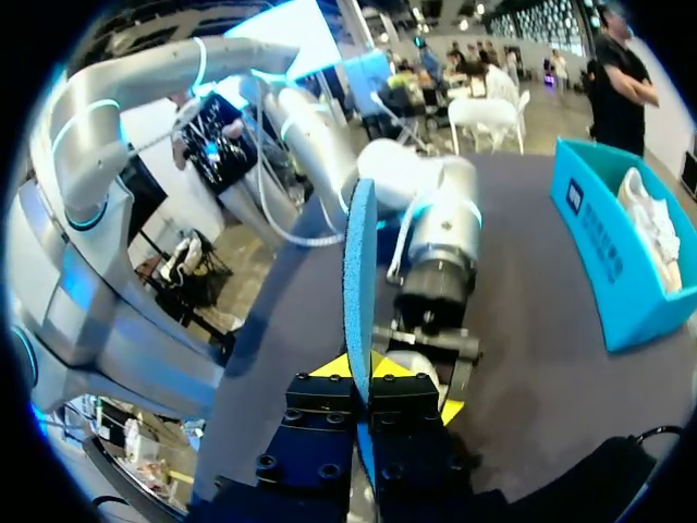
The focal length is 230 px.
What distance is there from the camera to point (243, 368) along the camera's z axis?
346mm

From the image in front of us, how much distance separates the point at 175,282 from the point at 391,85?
2748 millimetres

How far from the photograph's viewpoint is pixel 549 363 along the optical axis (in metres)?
0.206

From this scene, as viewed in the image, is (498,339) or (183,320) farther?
(183,320)

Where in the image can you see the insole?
(359,256)

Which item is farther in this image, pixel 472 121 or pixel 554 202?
pixel 472 121

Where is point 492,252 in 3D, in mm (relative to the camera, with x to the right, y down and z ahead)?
(219, -27, 346)

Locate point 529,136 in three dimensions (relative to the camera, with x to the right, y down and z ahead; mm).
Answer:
(2216, -1752, 2079)

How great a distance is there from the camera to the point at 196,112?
916 millimetres

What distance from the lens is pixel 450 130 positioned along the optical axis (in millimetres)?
2654

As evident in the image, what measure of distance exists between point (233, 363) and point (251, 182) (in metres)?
1.376

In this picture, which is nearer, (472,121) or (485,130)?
(472,121)

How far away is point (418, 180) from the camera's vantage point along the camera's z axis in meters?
0.286

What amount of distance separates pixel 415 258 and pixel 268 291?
325mm

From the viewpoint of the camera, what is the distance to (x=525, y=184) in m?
0.420

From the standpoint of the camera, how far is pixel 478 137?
1686 millimetres

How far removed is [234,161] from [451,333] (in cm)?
158.3

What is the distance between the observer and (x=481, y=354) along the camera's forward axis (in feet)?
0.834
